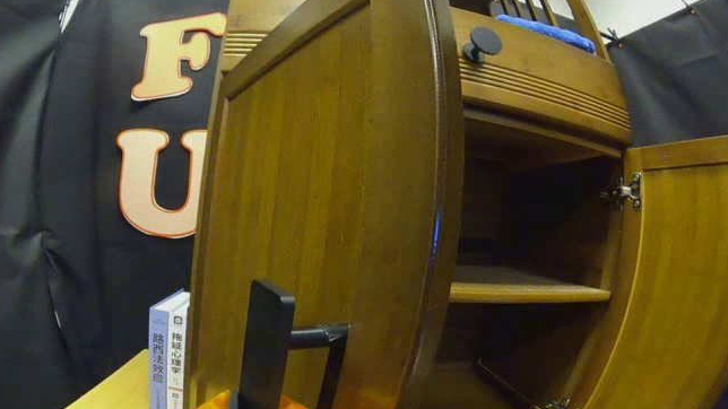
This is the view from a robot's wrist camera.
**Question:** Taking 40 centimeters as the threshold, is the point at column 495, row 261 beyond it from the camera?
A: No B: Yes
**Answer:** B

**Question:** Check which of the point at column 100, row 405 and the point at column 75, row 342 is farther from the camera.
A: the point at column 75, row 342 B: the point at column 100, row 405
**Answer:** A

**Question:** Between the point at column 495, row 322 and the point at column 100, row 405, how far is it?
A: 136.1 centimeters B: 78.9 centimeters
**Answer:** B

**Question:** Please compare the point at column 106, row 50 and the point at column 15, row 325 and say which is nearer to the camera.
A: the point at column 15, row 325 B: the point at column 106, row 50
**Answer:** A

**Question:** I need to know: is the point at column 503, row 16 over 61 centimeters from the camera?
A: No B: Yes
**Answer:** A

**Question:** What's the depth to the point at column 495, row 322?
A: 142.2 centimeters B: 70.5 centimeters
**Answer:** B

